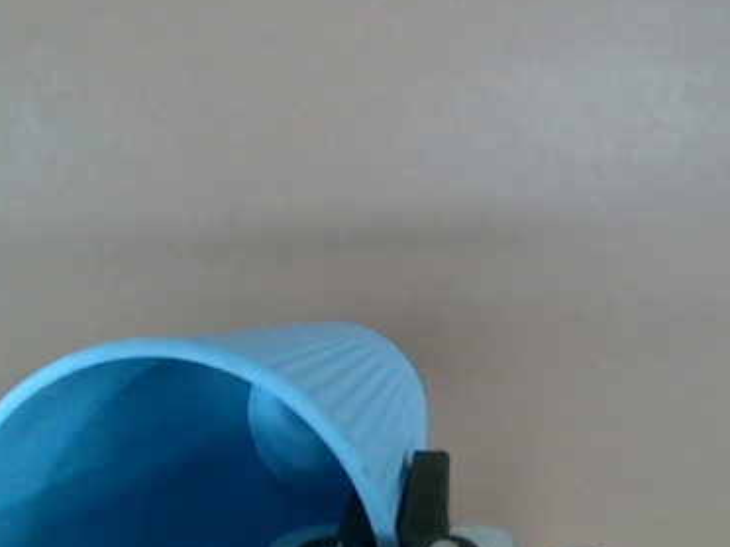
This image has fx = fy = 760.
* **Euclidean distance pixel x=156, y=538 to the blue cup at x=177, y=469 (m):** 0.018
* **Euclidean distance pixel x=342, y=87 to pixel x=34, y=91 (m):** 0.240
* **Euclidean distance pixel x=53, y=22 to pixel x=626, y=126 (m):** 0.439
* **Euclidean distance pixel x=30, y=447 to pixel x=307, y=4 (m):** 0.457
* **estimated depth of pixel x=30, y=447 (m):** 0.165
